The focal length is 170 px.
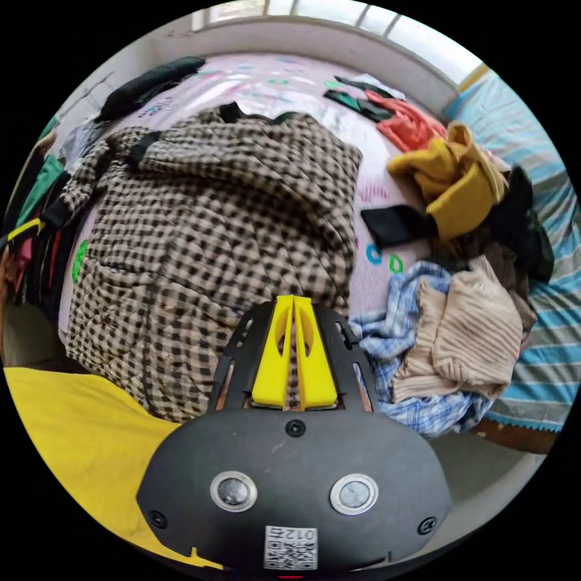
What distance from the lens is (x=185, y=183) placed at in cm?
24.4

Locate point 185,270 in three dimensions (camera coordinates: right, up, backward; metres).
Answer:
(-0.156, 0.038, -0.228)

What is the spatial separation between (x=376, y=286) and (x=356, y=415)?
31.9 cm

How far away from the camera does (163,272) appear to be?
219mm

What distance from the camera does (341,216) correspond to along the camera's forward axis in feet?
0.82

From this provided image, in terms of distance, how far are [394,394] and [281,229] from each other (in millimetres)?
358

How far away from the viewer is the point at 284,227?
27.2 centimetres

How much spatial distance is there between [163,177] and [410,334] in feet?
1.90

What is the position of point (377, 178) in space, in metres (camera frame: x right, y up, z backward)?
(0.230, 0.307, -0.348)

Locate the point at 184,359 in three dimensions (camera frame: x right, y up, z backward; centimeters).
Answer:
(-15.4, -9.4, -21.4)

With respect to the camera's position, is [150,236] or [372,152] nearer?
[150,236]

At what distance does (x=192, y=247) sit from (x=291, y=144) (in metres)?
0.26

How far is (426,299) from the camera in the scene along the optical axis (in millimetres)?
265

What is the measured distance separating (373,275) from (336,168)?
0.22 m

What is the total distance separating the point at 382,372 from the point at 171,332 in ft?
1.19

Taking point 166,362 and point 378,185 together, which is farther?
point 378,185

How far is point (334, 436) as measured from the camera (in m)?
0.04

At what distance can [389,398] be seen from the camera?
0.846ft

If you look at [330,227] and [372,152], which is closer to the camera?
[330,227]

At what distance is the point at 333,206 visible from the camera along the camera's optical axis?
253 mm

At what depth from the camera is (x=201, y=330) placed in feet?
0.73
